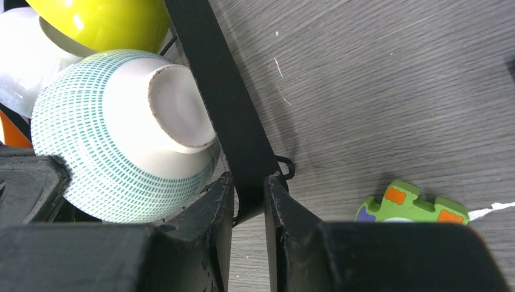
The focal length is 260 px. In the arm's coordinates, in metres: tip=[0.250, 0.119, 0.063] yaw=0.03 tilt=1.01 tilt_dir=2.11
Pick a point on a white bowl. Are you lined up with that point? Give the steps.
White bowl: pixel (120, 118)
Spot straight below the gripper: (248, 181)
Error right in the image ≈ -0.036 m
Error up in the image ≈ 0.034 m
Image right, in the arm's axes = (cos(yaw), sin(yaw)) = (cos(0.03), sin(0.03)) = (1.000, 0.030)
Image up, in the arm's axes = (-sin(yaw), cos(yaw)) = (-0.030, 1.000)
Move = error right * image right + error up * image up = -0.036 * (1.000, 0.030) + 0.034 * (-0.030, 1.000) = (-0.037, 0.033) m
Target = tip + move = (0.250, 0.119) + (-0.037, 0.033) = (0.213, 0.152) m
Length of the move = sqrt((-0.037)^2 + 0.033^2) = 0.050 m
Lined up (within 0.02 m)? 0.050 >= 0.02, so no
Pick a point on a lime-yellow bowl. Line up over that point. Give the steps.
Lime-yellow bowl: pixel (108, 24)
Spot straight below the gripper: (248, 181)
Error right in the image ≈ -0.089 m
Error up in the image ≈ 0.099 m
Image right, in the arm's axes = (cos(yaw), sin(yaw)) = (cos(0.03), sin(0.03)) = (1.000, 0.030)
Image up, in the arm's axes = (-sin(yaw), cos(yaw)) = (-0.030, 1.000)
Move = error right * image right + error up * image up = -0.089 * (1.000, 0.030) + 0.099 * (-0.030, 1.000) = (-0.092, 0.096) m
Target = tip + move = (0.250, 0.119) + (-0.092, 0.096) = (0.158, 0.215) m
Length of the move = sqrt((-0.092)^2 + 0.096^2) = 0.133 m
Lined up already (within 0.02 m)? 0.133 >= 0.02, so no
